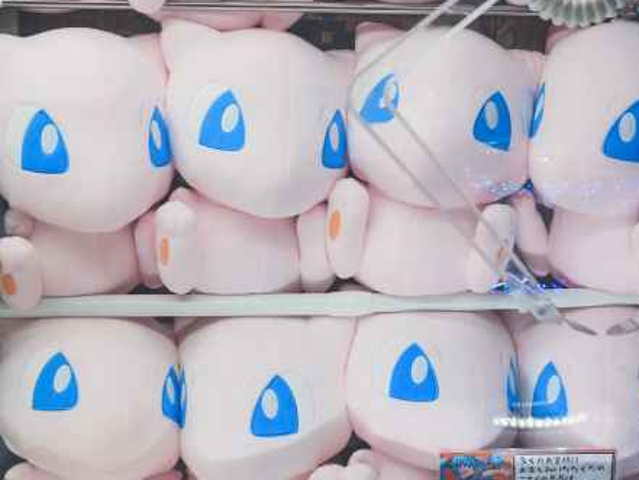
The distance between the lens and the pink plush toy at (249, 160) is 1.45 metres.
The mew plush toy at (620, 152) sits 1.45 metres from the camera.
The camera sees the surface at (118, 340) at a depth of 1.49 metres.
